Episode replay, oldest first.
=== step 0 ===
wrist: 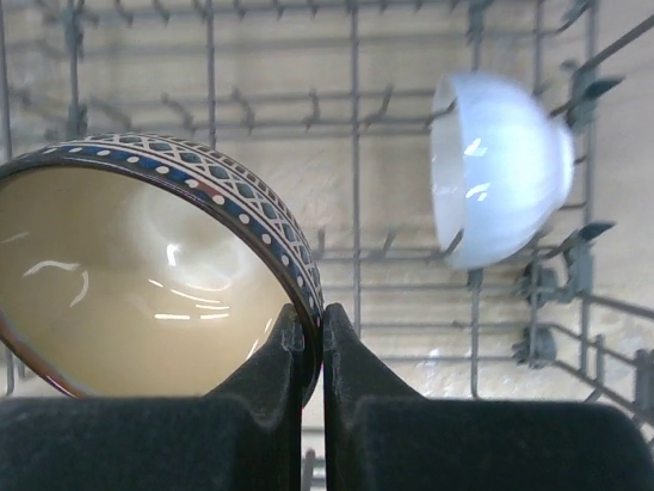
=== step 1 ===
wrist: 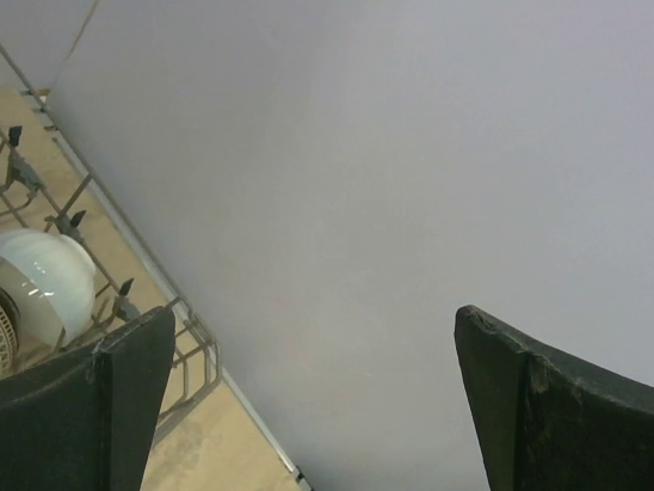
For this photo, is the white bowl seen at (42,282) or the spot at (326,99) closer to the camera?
Looks like the white bowl seen at (42,282).
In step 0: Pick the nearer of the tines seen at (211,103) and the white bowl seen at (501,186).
Going with the white bowl.
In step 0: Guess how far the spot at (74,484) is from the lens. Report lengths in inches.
The depth is 1.2 inches.
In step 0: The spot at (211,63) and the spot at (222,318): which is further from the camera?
That's the spot at (211,63).
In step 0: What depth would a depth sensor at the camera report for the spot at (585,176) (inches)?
The camera is 14.8 inches from the spot at (585,176).
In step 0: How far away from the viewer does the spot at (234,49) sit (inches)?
Depth: 15.1 inches.
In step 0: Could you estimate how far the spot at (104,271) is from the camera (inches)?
Approximately 6.6 inches.
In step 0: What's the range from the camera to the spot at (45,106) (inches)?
15.6 inches, roughly.
